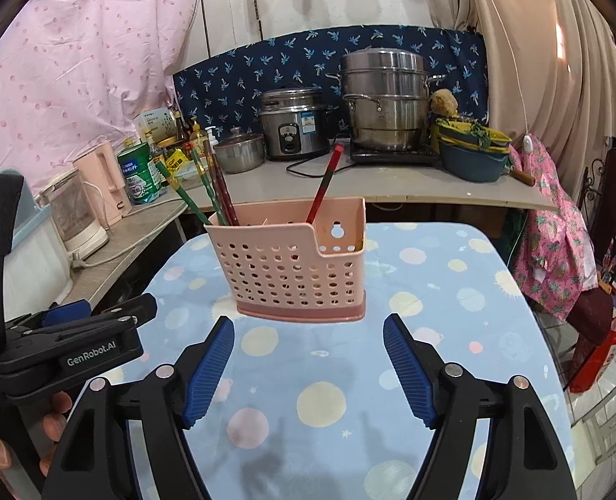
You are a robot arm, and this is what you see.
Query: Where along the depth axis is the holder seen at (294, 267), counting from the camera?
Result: 28.7cm.
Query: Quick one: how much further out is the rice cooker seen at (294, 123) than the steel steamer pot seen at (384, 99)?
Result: 17.4cm.
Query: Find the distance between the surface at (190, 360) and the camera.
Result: 7.8cm.
